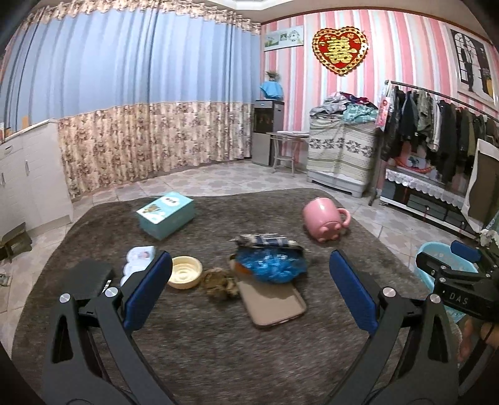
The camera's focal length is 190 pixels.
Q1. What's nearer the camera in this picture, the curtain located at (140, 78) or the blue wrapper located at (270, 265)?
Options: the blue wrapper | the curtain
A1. the blue wrapper

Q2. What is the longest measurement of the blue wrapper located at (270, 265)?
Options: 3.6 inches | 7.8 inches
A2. 3.6 inches

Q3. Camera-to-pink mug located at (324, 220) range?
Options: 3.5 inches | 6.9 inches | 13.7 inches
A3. 13.7 inches

